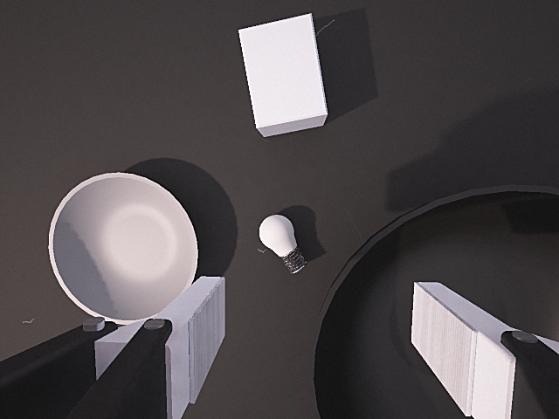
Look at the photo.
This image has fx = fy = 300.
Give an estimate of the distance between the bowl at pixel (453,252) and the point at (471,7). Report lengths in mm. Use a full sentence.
The Euclidean distance from the bowl at pixel (453,252) to the point at (471,7) measures 158 millimetres.
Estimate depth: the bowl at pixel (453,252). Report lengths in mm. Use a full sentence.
The camera is separated from the bowl at pixel (453,252) by 198 millimetres.
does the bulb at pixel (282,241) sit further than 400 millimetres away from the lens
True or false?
false
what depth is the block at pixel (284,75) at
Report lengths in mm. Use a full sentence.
The photo places the block at pixel (284,75) at a depth of 164 millimetres.
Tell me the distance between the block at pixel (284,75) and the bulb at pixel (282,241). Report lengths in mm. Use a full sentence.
distance from the block at pixel (284,75) to the bulb at pixel (282,241) is roughly 98 millimetres
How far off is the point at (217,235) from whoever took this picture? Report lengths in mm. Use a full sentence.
Along the camera's viewing axis, the point at (217,235) is 215 millimetres out.
